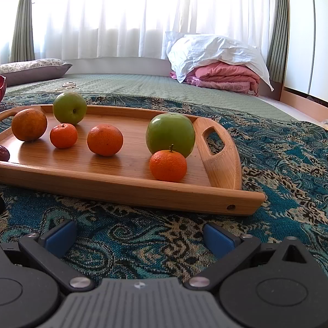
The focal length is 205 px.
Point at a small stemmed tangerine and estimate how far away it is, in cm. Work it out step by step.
Location: (168, 165)
Edges: (149, 163), (187, 168)
Span in pixels = √((187 - 149)² + (168 - 163)²) = 38 px
Actual span ≈ 3.7 cm
Distance = focal length · actual span / span in pixels = 205 · 3.7 / 38 = 20.0 cm
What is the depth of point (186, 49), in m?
1.186
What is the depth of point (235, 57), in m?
1.121
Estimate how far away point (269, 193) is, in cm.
20.1
